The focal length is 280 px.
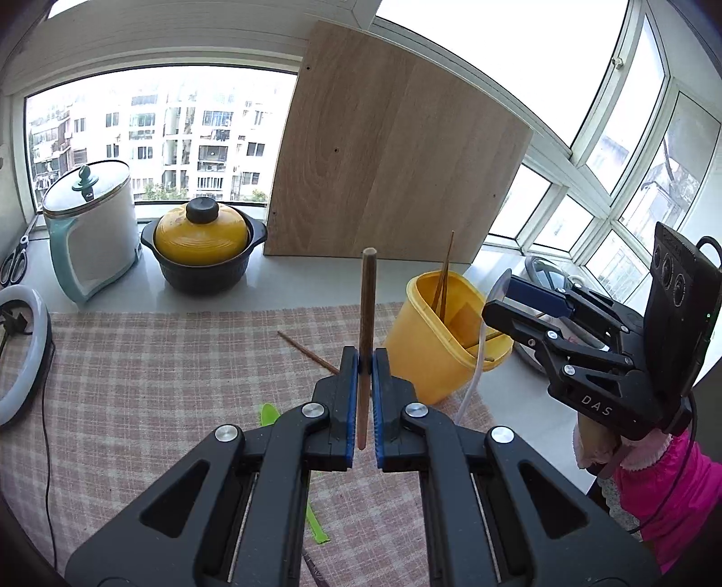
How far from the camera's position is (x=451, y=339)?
0.279m

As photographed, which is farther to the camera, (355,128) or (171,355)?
(355,128)

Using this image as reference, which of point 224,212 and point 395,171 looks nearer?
point 224,212

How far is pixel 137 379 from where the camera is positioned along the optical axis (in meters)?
0.244

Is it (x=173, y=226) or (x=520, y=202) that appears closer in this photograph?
(x=173, y=226)

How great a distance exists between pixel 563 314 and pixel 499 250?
2.710 ft

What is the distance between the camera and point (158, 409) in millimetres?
234

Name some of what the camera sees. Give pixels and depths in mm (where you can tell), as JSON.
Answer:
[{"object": "wooden board", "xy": [392, 149], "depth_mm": 444}, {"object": "holder", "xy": [432, 342], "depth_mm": 300}, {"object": "ring light", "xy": [22, 352]}, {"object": "green spoon", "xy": [268, 413], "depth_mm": 282}, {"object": "white-and-teal cooker", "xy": [92, 235]}, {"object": "brown wooden chopstick", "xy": [367, 311]}]

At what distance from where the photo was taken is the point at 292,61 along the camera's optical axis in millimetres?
321

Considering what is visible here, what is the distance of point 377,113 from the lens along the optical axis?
1.280ft

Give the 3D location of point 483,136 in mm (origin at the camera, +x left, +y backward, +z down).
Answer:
(-256, -486, -314)

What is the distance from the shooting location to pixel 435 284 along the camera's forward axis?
1.236ft

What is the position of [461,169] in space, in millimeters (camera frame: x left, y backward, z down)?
(-209, -524, -244)

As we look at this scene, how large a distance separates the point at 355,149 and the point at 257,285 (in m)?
0.275

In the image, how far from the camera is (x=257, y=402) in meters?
0.297

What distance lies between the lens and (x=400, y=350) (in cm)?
35.6

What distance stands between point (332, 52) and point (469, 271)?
606 mm

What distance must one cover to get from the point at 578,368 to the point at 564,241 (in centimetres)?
152.5
